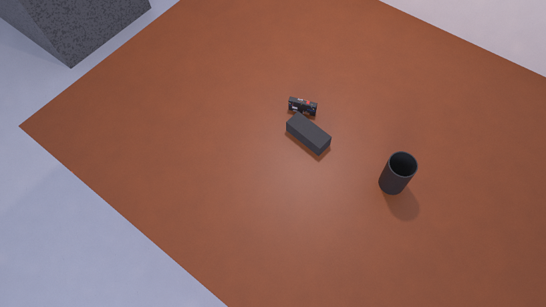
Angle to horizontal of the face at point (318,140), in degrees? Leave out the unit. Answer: 0
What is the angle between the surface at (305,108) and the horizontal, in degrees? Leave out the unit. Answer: 89
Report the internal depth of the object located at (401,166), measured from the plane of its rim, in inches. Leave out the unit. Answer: 4
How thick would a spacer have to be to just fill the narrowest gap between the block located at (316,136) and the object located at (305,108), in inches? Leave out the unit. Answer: 1
